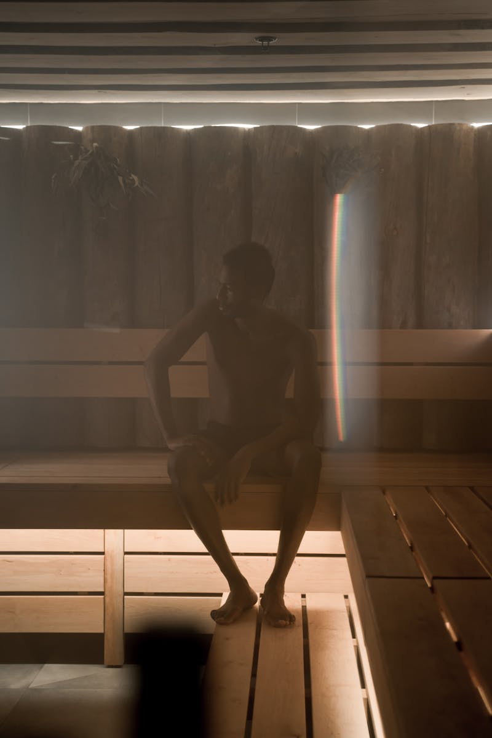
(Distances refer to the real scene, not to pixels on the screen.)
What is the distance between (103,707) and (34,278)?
2.32m

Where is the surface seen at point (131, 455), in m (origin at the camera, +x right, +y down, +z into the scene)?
(-0.62, 0.47, 3.80)

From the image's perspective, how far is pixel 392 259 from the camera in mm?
3963

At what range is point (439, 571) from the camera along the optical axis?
1966 millimetres

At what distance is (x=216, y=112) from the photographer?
13.7 feet

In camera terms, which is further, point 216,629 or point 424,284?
point 424,284

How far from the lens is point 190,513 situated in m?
2.74

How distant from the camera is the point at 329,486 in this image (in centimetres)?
301

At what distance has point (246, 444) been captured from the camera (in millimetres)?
2867

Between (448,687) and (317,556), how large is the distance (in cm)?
259

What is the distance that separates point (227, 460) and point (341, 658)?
879 mm

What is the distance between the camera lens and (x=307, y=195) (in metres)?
3.99

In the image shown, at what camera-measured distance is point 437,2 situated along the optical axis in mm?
3100

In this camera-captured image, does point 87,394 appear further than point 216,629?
Yes

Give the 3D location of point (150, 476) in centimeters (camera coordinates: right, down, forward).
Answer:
(-43, 49, 314)

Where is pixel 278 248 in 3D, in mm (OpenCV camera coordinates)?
(185, -693, 3992)

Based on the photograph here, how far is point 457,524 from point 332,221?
2076mm

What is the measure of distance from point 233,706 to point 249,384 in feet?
4.10

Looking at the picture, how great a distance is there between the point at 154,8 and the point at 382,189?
5.10ft

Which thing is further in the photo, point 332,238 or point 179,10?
point 332,238

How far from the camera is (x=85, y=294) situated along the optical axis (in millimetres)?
4047
